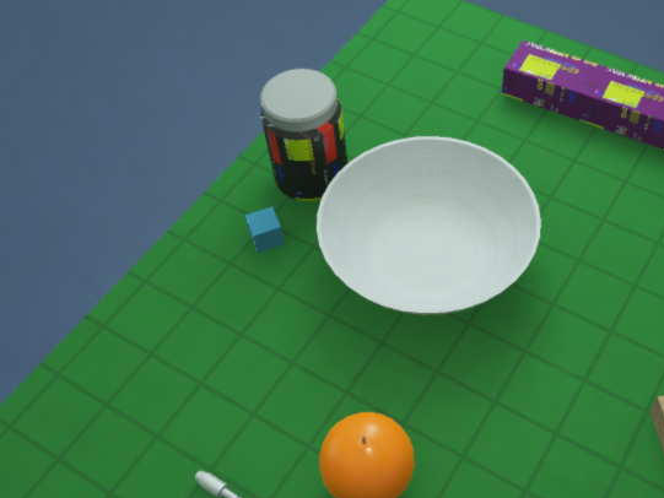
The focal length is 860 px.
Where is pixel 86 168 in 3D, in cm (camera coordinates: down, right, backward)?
(-17.4, -52.8, -192.7)

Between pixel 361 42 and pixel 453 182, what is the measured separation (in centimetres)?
22.9

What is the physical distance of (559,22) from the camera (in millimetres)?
2086

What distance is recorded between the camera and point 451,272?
712mm

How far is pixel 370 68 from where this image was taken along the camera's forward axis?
87.3 cm

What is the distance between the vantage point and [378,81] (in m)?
0.86

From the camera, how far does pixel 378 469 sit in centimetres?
56.5

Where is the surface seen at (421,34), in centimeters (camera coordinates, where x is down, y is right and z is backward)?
(-22.4, 9.4, -89.7)

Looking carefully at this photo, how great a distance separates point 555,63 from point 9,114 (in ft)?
5.14

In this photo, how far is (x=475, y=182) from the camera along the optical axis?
0.74 m

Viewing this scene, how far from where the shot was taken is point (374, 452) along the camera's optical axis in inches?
22.37

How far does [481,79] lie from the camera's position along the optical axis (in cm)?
85.0

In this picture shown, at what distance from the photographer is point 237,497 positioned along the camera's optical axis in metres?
0.61

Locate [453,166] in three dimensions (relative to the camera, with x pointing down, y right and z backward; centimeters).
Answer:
(-7.2, 10.6, -74.4)

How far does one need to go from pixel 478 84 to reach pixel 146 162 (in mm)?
1206
